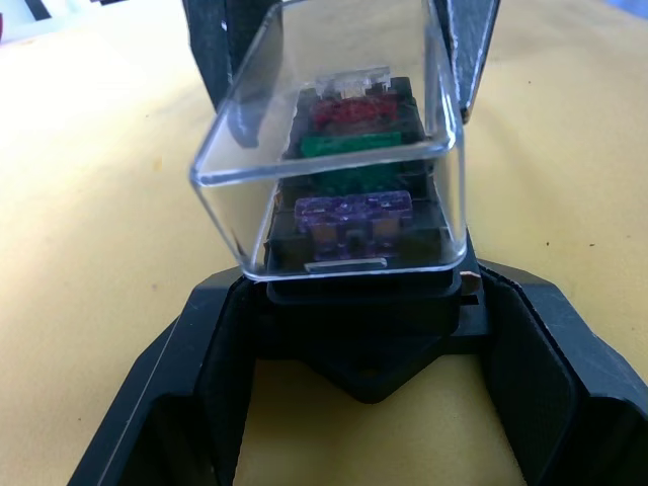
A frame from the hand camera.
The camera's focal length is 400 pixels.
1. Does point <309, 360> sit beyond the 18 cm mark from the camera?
no
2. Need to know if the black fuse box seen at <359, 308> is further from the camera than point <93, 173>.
no
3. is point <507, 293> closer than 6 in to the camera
yes
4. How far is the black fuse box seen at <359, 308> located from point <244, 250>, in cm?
2.4 cm
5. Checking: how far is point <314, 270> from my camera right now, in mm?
72 mm
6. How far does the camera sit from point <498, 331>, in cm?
7.7 cm
